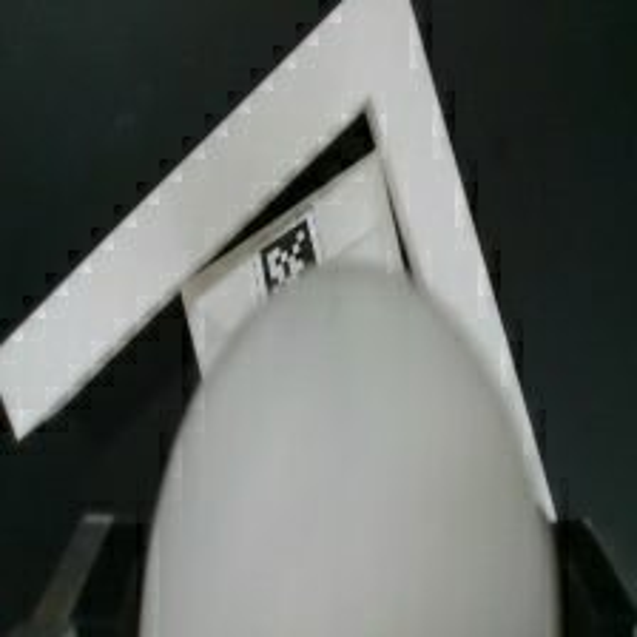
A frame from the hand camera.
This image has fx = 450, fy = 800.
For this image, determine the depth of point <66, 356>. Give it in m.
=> Somewhere near 0.17 meters.
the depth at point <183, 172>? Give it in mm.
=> 166 millimeters.
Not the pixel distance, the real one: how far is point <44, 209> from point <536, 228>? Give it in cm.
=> They're about 21 centimeters apart.
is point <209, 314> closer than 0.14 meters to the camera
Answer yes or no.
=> no
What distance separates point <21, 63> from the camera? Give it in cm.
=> Maybe 19 centimeters.
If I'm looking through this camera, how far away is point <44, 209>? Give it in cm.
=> Around 20 centimeters.
